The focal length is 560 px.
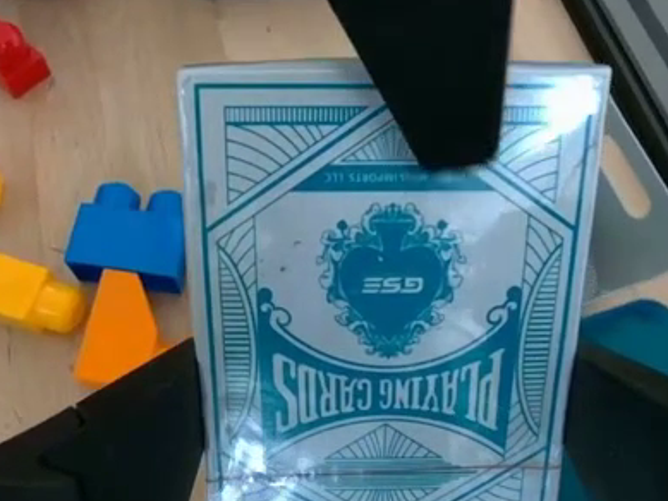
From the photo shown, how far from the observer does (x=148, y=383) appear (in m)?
0.081

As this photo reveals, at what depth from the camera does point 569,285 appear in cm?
8.9

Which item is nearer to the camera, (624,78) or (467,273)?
(467,273)

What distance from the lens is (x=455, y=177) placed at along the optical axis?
0.276ft

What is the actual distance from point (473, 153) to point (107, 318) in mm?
264

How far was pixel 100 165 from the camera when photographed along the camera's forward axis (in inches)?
14.38

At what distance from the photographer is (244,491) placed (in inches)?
3.83

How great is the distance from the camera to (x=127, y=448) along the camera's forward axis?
0.068 m

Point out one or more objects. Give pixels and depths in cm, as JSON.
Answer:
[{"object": "teal-and-white playing-card box", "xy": [392, 294], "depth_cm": 8.9}]

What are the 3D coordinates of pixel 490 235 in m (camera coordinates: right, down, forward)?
(0.024, -0.002, 0.086)

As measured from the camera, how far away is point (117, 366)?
0.288 metres

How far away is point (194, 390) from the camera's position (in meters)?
0.090

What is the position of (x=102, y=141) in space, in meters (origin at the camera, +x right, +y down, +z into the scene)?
(-0.157, -0.074, 0.372)

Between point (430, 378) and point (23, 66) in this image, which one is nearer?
point (430, 378)

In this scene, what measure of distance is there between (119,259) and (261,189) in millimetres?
252

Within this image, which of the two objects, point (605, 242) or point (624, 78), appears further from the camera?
point (624, 78)

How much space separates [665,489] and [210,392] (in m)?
0.068

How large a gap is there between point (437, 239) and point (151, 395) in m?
0.048
